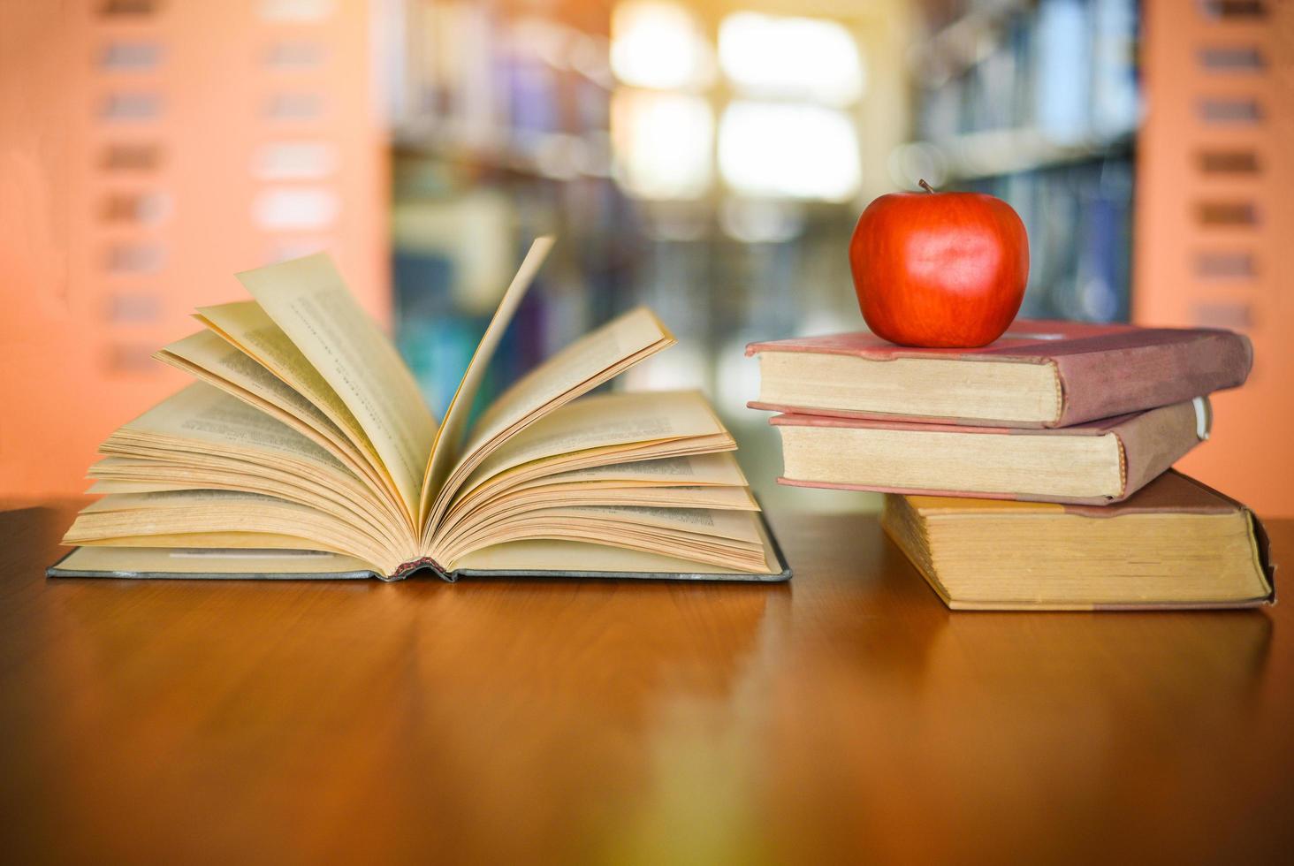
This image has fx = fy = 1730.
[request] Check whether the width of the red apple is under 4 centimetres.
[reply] nope
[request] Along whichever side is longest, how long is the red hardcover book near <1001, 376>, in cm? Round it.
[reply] 20 centimetres
